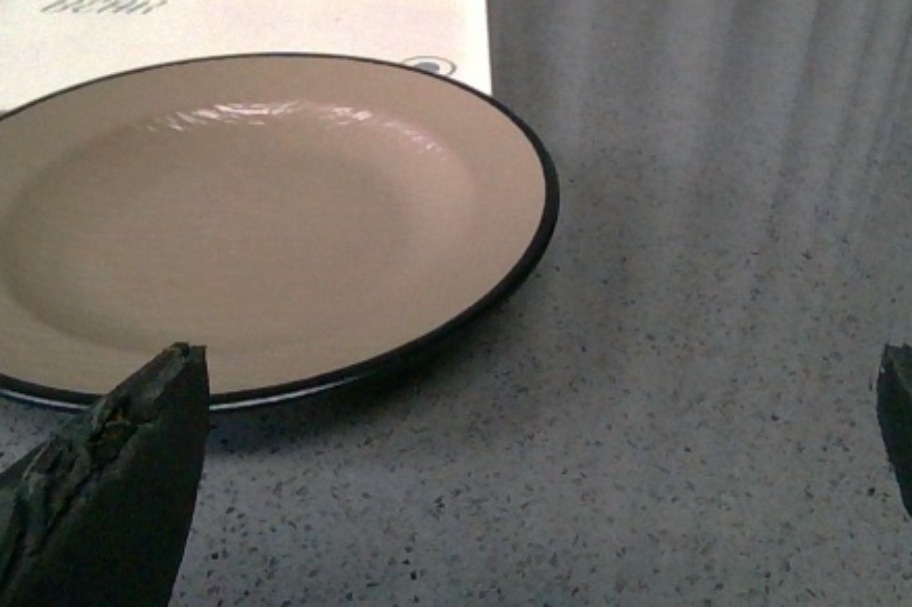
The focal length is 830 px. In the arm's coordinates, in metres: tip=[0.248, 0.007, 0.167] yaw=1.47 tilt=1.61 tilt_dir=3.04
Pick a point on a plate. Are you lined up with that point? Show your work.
Plate: at (303, 216)
Going straight down, the gripper lands: below the picture
Gap right in the picture ≈ -0.075 m
Gap up in the picture ≈ 0.211 m
Picture right, in the arm's axes = (cos(yaw), sin(yaw)) = (cos(1.47), sin(1.47)) = (0.101, 0.995)
Picture up, in the arm's axes = (-sin(yaw), cos(yaw)) = (-0.995, 0.101)
Move = gap right * picture right + gap up * picture up = -0.075 * (0.101, 0.995) + 0.211 * (-0.995, 0.101) = (-0.218, -0.053) m
Target = tip + move = (0.248, 0.007) + (-0.218, -0.053) = (0.030, -0.046) m
Length of the move = sqrt((-0.218)^2 + (-0.053)^2) = 0.224 m
Lined up (within 0.02 m)? 0.224 >= 0.02, so no
